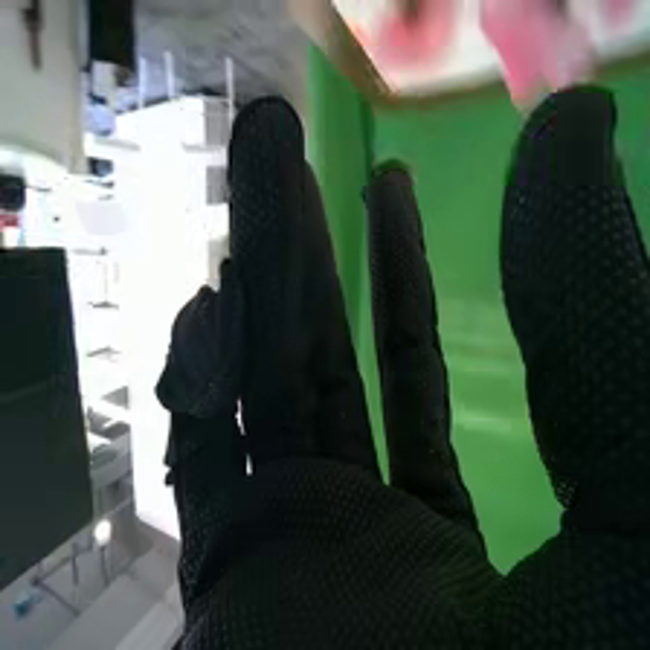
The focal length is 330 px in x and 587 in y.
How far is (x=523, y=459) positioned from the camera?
107.4cm

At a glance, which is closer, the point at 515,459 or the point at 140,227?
the point at 515,459

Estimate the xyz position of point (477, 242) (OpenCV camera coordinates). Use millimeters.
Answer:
(492, -149, 1077)

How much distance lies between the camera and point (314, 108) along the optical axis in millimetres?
1326

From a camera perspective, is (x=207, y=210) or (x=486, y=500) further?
(x=207, y=210)

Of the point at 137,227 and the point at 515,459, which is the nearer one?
the point at 515,459

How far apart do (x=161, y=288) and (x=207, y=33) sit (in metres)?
1.40

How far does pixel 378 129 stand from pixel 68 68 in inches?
69.72

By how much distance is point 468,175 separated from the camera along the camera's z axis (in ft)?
3.53

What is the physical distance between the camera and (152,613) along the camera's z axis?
263.0cm

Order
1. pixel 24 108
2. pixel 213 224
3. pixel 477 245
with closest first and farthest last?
pixel 477 245 → pixel 24 108 → pixel 213 224

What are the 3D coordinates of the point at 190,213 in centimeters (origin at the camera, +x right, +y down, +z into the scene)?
(-115.5, -51.5, 273.6)

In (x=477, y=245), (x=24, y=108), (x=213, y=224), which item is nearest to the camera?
(x=477, y=245)

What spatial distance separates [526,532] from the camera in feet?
3.54

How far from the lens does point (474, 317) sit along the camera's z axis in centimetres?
109.9

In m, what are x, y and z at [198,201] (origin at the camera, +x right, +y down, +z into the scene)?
(-1.069, -0.562, 2.704)

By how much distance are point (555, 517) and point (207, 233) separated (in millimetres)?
2511

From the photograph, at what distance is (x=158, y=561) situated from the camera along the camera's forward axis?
9.830ft

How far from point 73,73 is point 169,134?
36.83 inches

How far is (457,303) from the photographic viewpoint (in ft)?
3.67

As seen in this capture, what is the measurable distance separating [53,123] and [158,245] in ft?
3.73

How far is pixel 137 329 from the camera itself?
3.01m

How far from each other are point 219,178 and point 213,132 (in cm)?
22.3
